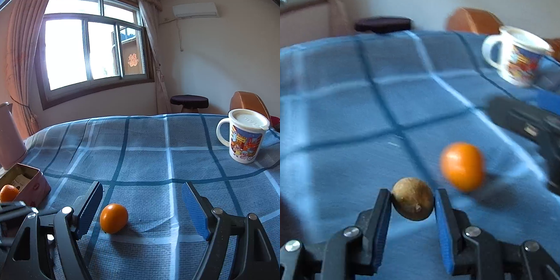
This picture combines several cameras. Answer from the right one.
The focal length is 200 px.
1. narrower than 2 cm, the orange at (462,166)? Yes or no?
no
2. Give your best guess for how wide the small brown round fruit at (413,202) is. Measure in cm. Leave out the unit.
2.5
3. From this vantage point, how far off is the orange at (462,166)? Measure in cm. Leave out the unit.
14.6
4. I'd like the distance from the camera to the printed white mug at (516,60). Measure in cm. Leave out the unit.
29.4
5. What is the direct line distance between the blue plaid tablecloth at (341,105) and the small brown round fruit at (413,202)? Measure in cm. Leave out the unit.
17.3
